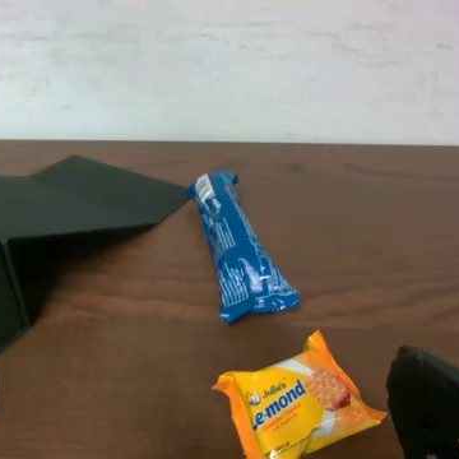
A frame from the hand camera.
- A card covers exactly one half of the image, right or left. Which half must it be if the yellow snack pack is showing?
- Left
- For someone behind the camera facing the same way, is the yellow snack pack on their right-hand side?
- Yes
